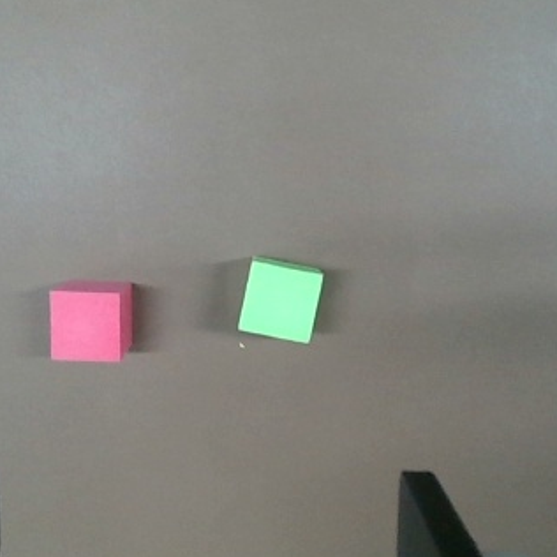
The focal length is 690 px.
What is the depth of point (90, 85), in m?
0.608
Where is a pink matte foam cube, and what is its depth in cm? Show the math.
Pixel: (89, 312)
Endpoints: (50, 320), (131, 320)
Size in pixels = 131 − 50 = 81 px
True size ≈ 6.7 cm
Distance = focal length × true size ÷ size in pixels = 690 × 6.7 ÷ 81 = 57.1 cm
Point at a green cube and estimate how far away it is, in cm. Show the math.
Pixel: (281, 295)
Endpoints: (273, 337), (288, 263)
Size in pixels = √((288 − 273)² + (337 − 263)²) = 76 px
True size ≈ 6.3 cm
Distance = focal length × true size ÷ size in pixels = 690 × 6.3 ÷ 76 = 57.2 cm
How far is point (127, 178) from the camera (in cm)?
61.7
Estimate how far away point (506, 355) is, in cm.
63.2
